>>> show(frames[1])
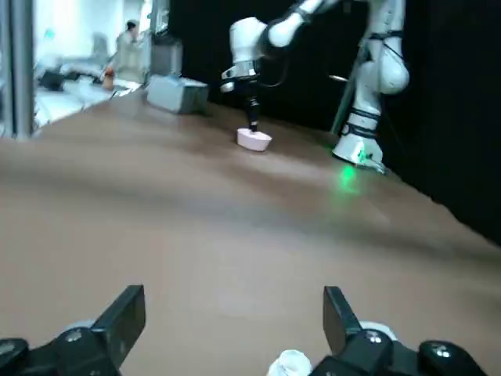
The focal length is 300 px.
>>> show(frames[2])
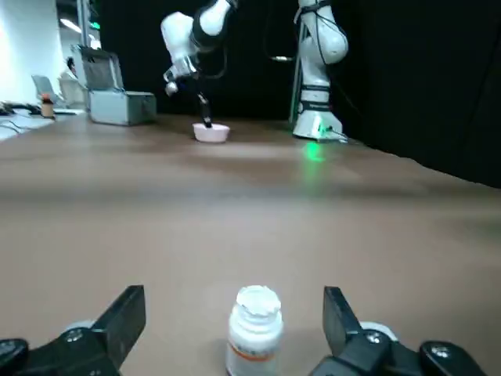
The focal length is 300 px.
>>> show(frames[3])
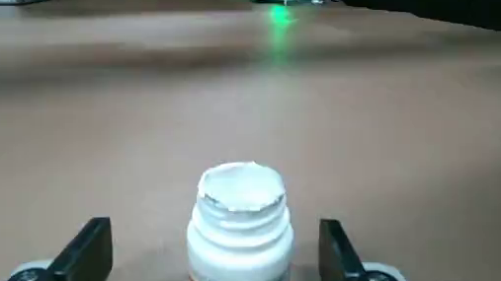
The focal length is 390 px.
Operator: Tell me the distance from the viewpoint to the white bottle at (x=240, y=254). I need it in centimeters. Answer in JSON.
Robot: {"answer_cm": 11.0}
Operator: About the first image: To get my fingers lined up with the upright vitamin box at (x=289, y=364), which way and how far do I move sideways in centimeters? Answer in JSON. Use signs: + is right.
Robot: {"right_cm": 3.7}
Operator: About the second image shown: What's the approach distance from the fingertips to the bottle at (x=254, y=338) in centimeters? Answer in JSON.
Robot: {"answer_cm": 2.0}
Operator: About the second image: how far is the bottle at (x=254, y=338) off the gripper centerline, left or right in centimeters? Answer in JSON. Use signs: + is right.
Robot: {"right_cm": 0.9}
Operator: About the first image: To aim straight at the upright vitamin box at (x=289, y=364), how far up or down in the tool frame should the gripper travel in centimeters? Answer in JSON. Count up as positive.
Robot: {"up_cm": -9.2}
